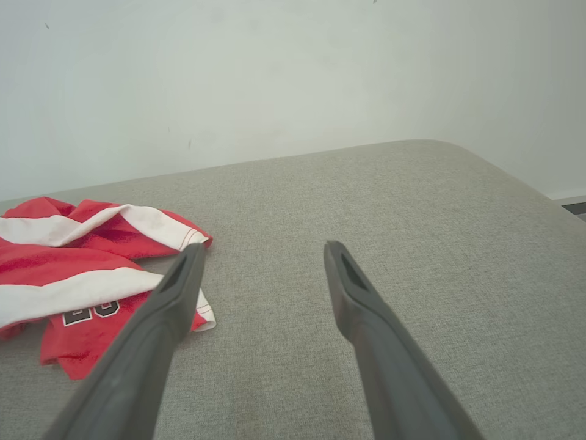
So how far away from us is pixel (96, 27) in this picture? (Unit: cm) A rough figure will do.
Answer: The camera is 51cm from pixel (96, 27).
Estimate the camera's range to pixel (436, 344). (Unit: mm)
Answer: Roughly 202mm.
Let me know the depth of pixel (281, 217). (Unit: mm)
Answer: Its depth is about 329mm.
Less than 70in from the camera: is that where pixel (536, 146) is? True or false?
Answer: true
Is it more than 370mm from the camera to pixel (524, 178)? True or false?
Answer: true
